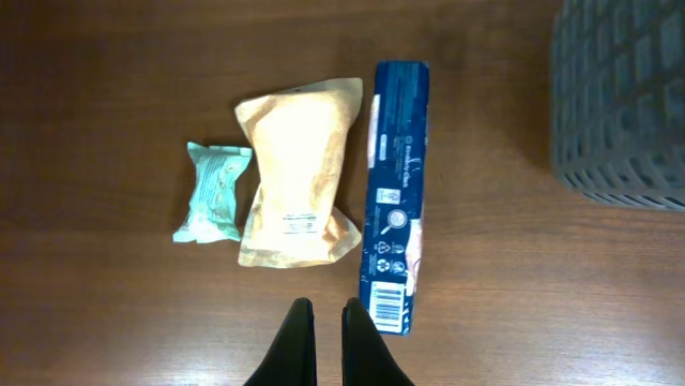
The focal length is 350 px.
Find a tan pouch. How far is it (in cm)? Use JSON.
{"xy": [295, 121], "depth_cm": 40.1}
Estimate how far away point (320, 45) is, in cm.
43.7
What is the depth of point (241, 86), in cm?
44.9
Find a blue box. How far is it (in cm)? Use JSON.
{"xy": [398, 138], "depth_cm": 33.9}
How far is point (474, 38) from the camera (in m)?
0.409
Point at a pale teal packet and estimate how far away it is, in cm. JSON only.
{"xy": [219, 161], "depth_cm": 41.2}
